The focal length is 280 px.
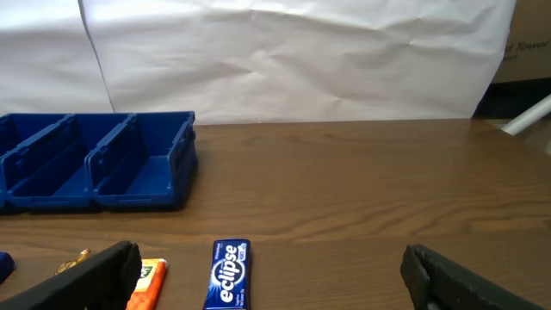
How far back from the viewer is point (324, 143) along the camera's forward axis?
21.46 inches

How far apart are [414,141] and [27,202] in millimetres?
624

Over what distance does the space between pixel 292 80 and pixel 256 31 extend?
11.5cm

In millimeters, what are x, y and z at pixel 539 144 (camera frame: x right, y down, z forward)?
(655, -33, 691)

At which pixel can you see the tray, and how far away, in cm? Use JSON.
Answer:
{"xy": [95, 164], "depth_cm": 33.7}

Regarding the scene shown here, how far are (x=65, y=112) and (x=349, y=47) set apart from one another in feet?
1.922

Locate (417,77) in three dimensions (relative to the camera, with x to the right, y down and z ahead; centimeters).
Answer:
(30.4, -16.8, 59.1)

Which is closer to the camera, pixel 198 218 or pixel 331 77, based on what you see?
pixel 198 218

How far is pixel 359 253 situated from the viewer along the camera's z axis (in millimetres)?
312

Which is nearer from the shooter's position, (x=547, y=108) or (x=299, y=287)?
(x=299, y=287)

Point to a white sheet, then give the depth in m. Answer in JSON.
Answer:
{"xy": [293, 59], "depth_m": 0.544}

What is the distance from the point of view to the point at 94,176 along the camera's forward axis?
0.339 m

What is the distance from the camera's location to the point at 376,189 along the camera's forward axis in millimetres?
418

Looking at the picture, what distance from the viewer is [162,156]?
489 mm

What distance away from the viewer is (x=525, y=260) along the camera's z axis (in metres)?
0.305

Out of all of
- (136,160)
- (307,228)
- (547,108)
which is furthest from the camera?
(547,108)

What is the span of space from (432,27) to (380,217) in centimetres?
40.8

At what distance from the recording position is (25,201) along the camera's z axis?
1.120ft

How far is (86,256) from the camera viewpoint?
301 mm
